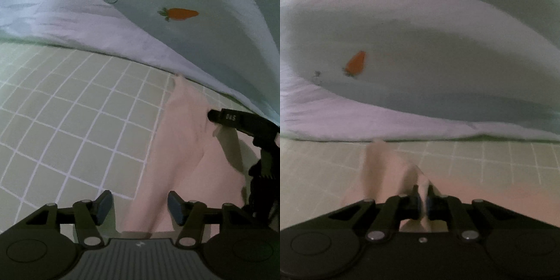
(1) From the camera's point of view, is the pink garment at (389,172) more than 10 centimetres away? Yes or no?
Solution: yes
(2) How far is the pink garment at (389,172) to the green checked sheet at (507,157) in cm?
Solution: 14.5 centimetres
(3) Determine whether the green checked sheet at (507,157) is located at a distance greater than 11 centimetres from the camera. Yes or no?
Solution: yes
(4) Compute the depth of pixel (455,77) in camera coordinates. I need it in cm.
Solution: 18.5 centimetres
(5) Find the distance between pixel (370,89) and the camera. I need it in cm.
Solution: 23.9 centimetres
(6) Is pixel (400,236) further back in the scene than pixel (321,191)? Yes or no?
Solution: no
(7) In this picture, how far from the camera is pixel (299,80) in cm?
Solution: 27.2 centimetres
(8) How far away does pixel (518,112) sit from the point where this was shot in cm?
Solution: 18.8 centimetres
